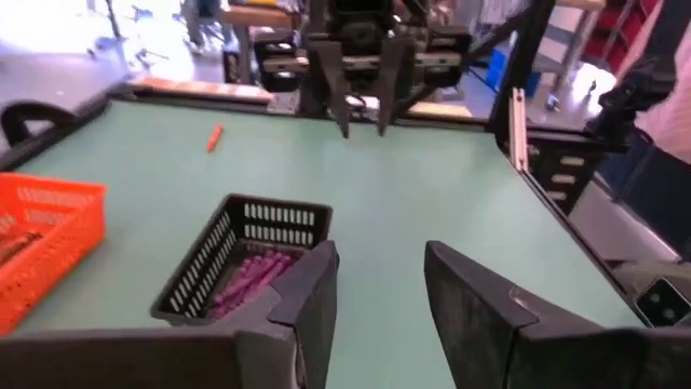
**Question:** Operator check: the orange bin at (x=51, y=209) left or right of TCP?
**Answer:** Looks like left.

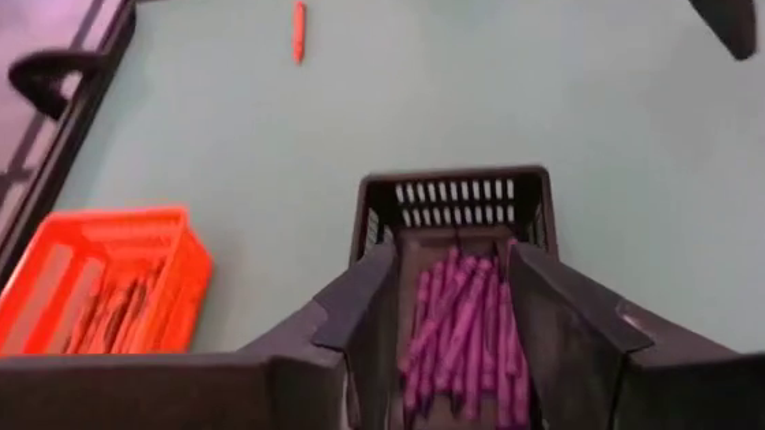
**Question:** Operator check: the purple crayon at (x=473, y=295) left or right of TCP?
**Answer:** Looks like right.

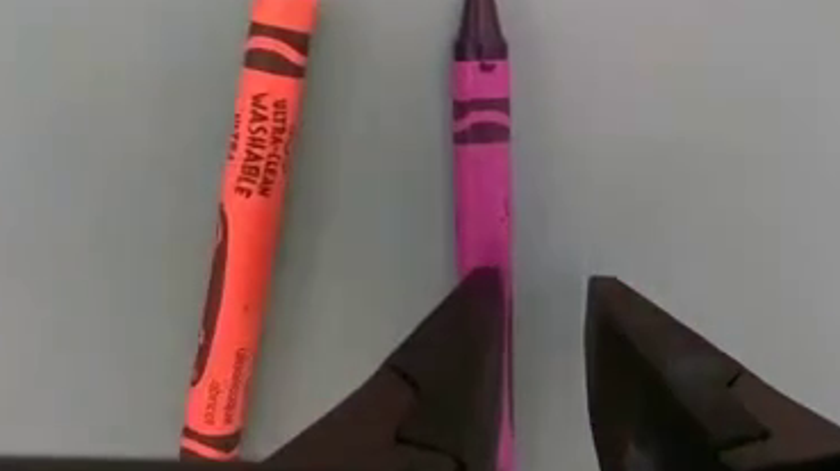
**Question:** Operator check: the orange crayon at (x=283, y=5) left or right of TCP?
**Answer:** Looks like left.

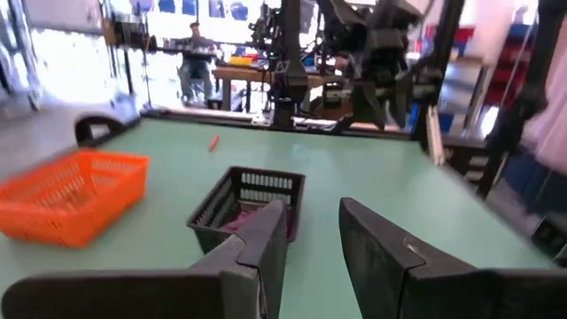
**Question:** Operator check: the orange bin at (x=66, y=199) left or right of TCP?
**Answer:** Looks like left.

